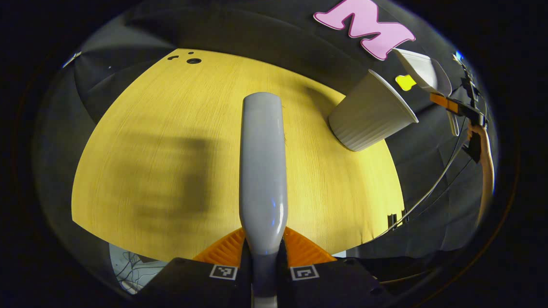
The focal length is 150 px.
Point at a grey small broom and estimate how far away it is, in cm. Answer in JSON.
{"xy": [262, 173], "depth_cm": 10.9}
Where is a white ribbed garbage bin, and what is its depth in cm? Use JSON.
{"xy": [370, 113], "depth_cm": 32.6}
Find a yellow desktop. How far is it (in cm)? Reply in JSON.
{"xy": [149, 140], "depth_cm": 24.8}
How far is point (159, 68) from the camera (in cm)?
34.1
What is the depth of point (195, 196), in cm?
23.7
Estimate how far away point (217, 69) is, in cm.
41.8
